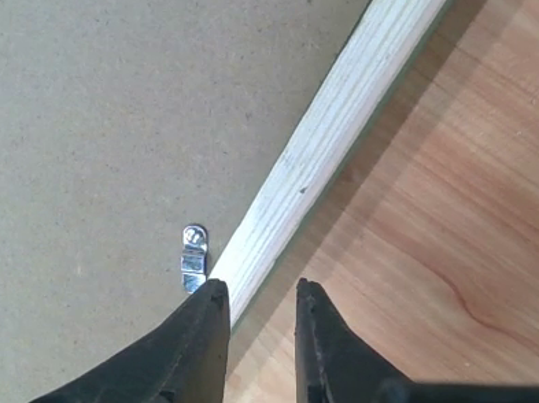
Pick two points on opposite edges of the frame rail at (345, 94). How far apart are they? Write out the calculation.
Physical size ≈ 1.6 cm
Edges: (324, 81), (373, 112)
Size in pixels = √((373 − 324)² + (112 − 81)²) = 58 px
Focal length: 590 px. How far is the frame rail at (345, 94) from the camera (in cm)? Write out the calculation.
Depth = focal length × physical size ÷ size in pixels = 590 × 1.6 ÷ 58 = 16.3 cm
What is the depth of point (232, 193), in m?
0.188
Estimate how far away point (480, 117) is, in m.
0.161
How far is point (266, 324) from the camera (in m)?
0.205
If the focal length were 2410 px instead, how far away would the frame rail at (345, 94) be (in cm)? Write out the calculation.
Depth = focal length × physical size ÷ size in pixels = 2410 × 1.6 ÷ 58 = 66.5 cm
